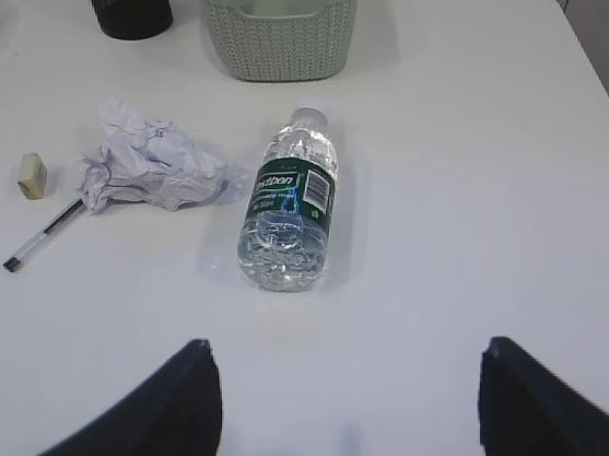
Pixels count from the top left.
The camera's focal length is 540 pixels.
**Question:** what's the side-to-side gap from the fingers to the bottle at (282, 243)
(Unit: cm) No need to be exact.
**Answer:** left 4cm

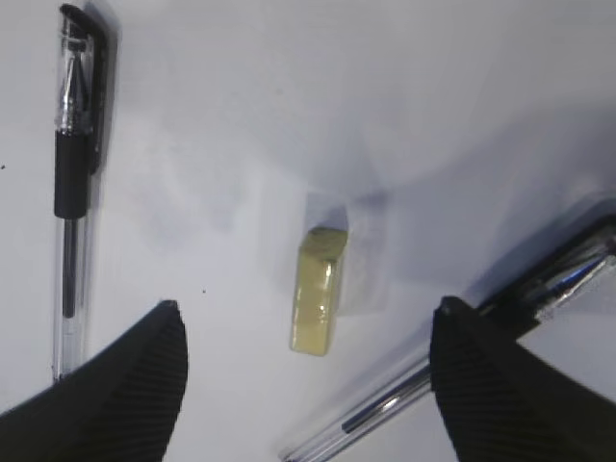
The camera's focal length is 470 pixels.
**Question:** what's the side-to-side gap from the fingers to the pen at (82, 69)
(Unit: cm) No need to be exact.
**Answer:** left 7cm

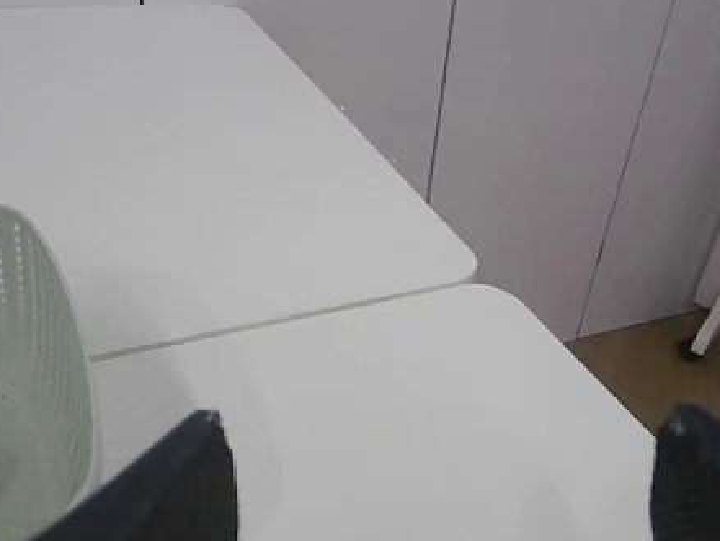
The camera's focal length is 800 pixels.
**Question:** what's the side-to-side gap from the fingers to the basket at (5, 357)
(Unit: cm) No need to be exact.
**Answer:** left 21cm

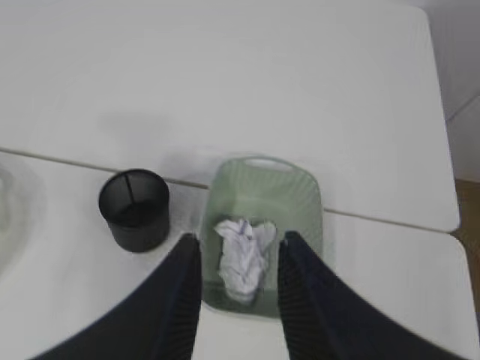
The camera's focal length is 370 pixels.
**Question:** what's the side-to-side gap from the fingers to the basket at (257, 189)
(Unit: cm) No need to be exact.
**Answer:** right 4cm

